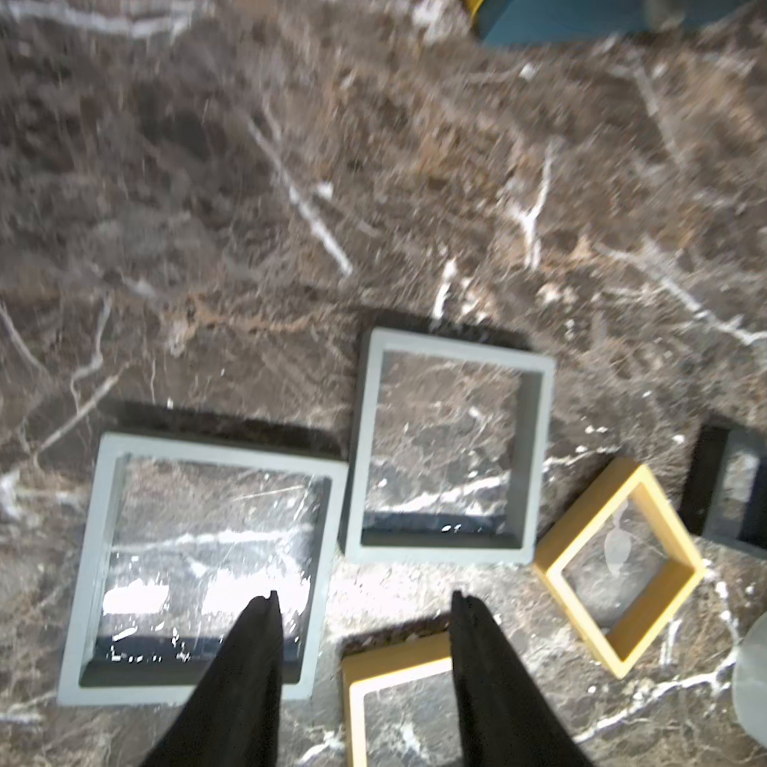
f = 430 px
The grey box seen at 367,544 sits 13.0 centimetres from the gripper's fingertips.
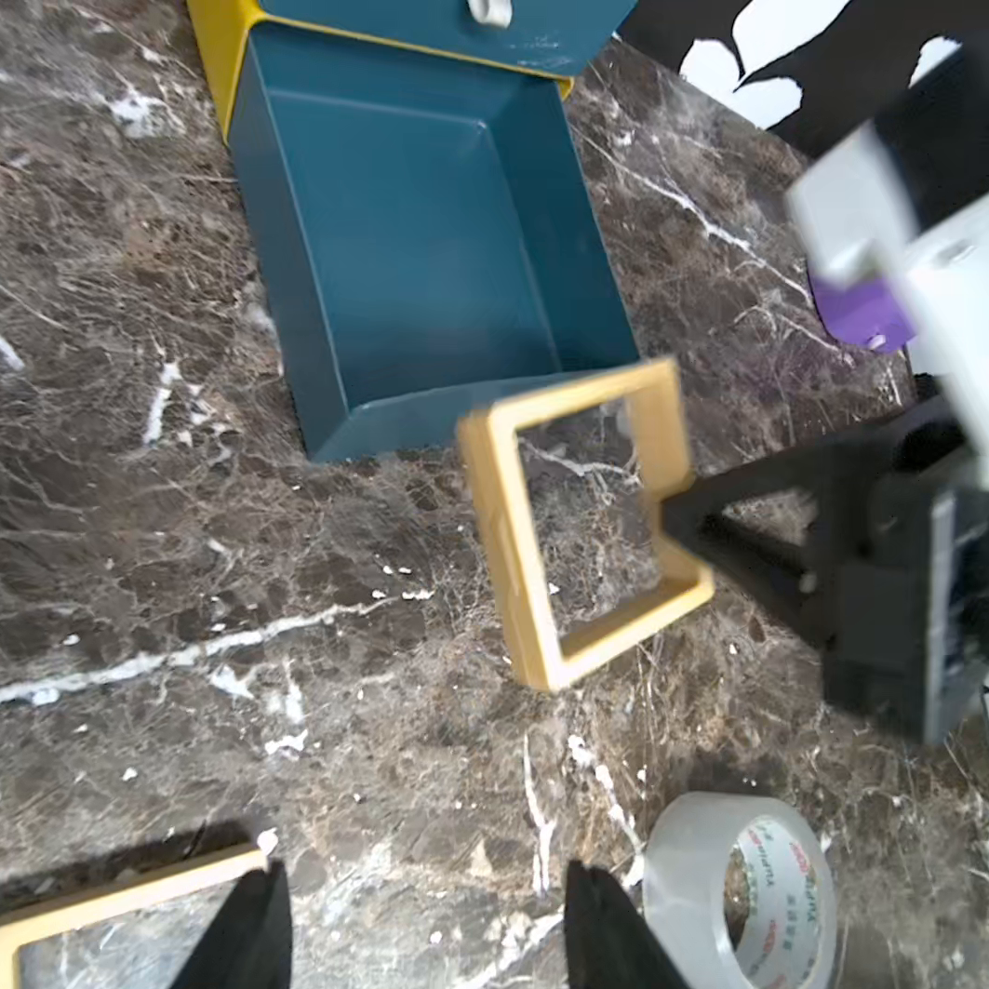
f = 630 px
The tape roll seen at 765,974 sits 33.6 centimetres from the gripper's fingertips.
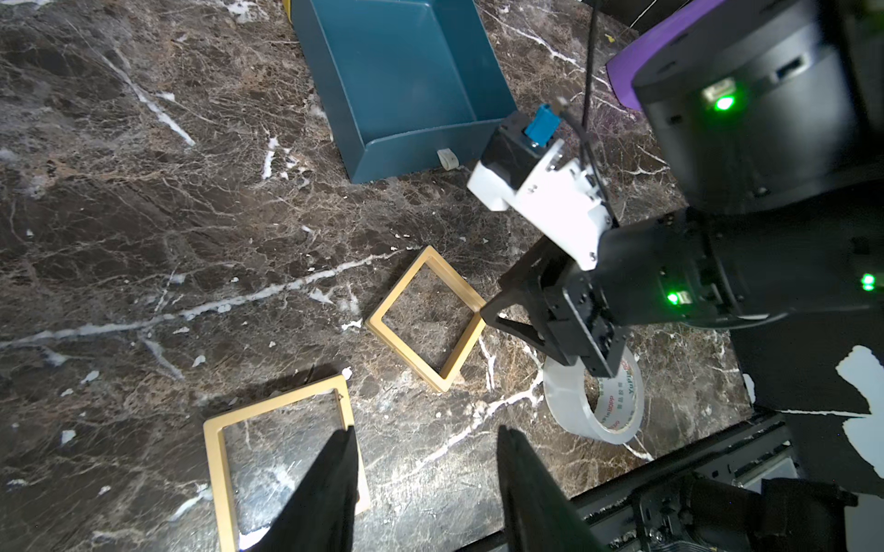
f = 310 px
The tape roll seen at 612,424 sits 30.6 centimetres from the gripper's fingertips.
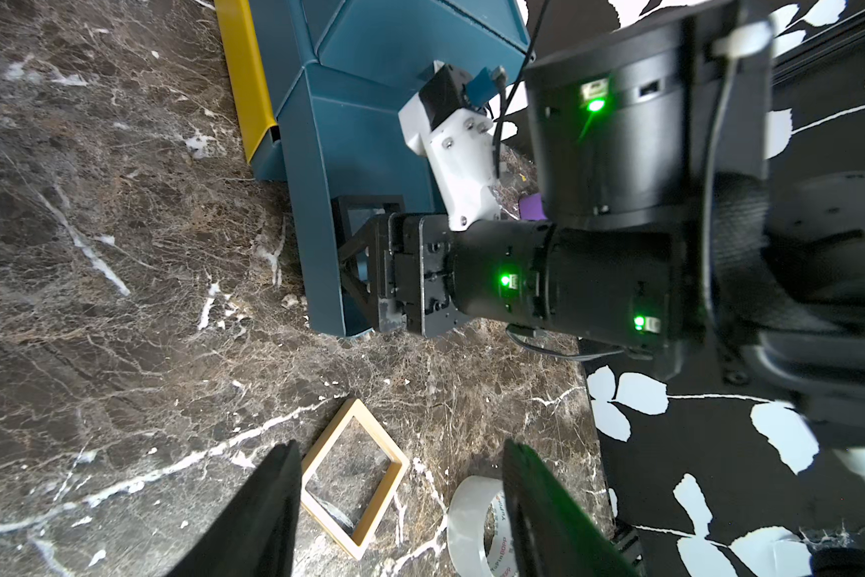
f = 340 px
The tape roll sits 35.6 centimetres from the gripper's fingertips.
